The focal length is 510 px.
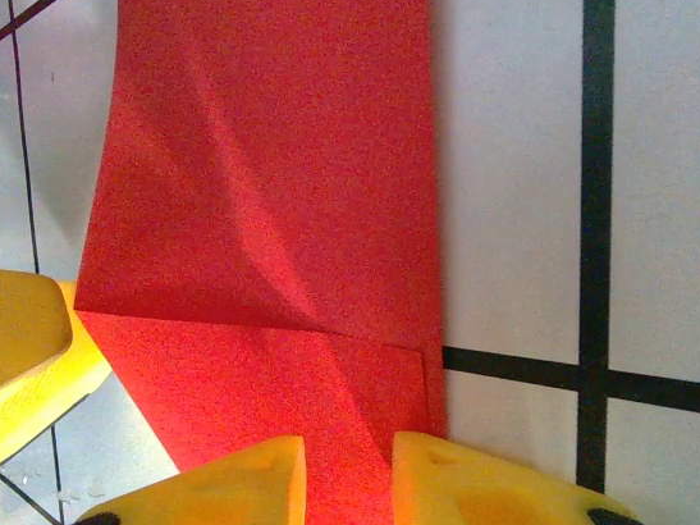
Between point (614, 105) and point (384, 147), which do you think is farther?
point (384, 147)

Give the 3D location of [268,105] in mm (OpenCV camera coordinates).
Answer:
(-17, -33, 107)

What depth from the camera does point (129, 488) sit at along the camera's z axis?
0.163 m

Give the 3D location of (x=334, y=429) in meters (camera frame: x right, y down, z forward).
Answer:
(-0.003, 0.034, 0.102)

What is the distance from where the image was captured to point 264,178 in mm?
109

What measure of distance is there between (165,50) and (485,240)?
0.315ft

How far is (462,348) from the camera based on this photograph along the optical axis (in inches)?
3.33

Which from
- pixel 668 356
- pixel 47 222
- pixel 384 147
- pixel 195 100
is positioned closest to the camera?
pixel 668 356

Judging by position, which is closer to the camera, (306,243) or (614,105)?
(614,105)

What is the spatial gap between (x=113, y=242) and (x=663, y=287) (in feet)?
0.417

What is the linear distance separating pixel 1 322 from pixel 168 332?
43 mm

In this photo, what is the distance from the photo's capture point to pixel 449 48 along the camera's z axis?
8.1 cm

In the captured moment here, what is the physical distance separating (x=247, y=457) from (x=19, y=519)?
234 millimetres

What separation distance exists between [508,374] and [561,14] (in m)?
0.053

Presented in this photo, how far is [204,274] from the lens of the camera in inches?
4.77

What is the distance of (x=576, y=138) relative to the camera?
0.071 metres

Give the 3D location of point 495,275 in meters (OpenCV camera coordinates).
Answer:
(0.023, 0.002, 0.080)

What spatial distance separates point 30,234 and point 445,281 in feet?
0.590

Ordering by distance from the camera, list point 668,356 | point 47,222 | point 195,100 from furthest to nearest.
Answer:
point 47,222 > point 195,100 > point 668,356

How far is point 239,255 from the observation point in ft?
0.378

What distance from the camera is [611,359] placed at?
0.232ft

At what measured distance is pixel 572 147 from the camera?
7.1 centimetres
